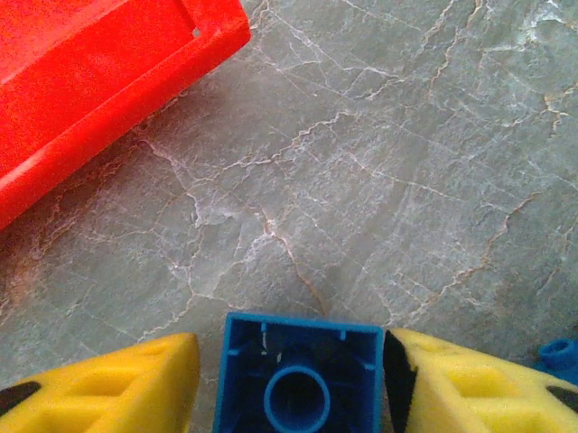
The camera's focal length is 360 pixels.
how far away is the surface at column 78, row 139 from the camera in this shot
Use centimeters. Leave out the unit.
Answer: 9
At what distance from the camera does the surface at column 564, row 158 appear (centimeters)? Leave out the unit.
Answer: 12
closer one? the surface at column 461, row 406 / the surface at column 511, row 343
Answer: surface at column 461, row 406
